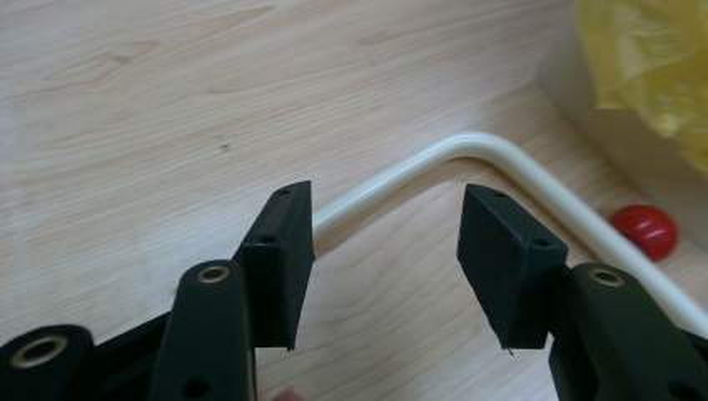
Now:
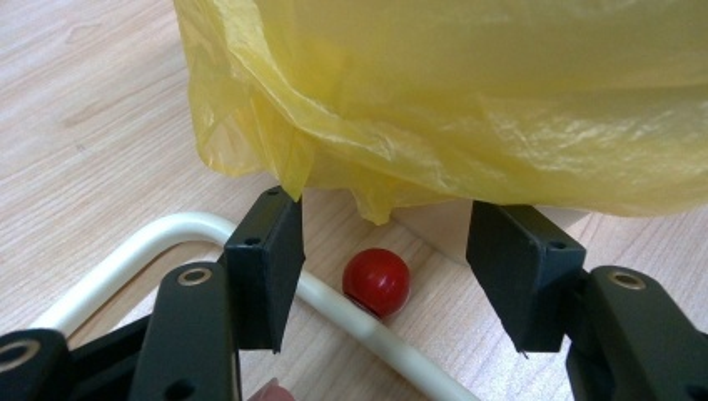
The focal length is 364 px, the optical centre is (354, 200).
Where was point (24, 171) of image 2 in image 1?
[331, 70]
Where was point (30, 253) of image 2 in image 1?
[338, 132]
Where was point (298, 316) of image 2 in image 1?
hidden
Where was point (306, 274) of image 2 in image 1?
[586, 208]
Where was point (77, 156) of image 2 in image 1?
[371, 69]
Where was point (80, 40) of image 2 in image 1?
out of view
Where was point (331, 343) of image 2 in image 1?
hidden
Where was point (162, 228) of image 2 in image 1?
[464, 139]
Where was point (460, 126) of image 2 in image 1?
out of view
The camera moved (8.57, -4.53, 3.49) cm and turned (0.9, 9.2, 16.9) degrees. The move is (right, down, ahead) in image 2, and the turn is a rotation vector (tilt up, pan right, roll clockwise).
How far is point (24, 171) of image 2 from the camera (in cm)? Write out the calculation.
In image 1: (331, 70)
Lens distortion: small
Corrected for the turn = (331, 70) rotated by (-0.9, -9.2, -16.9) degrees = (235, 94)
Shift in x = 235 - 24 = 211 px
Pixels from centre = 235 - 354 = -119 px
Depth = (focal length * move right - pixels from centre * move ahead) / shift = (364 * 8.57 - (-119) * 3.49) / 211 = (3119.48 - (-415.31)) / 211 = 3534.79 / 211 = 16.8 cm
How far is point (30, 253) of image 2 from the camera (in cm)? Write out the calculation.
In image 1: (338, 132)
Lens distortion: small
Corrected for the turn = (338, 132) rotated by (-0.9, -9.2, -16.9) degrees = (261, 153)
Shift in x = 261 - 30 = 231 px
Pixels from centre = 261 - 354 = -93 px
Depth = (focal length * move right - pixels from centre * move ahead) / shift = (364 * 8.57 - (-93) * 3.49) / 231 = (3119.48 - (-324.57)) / 231 = 3444.05 / 231 = 14.9 cm
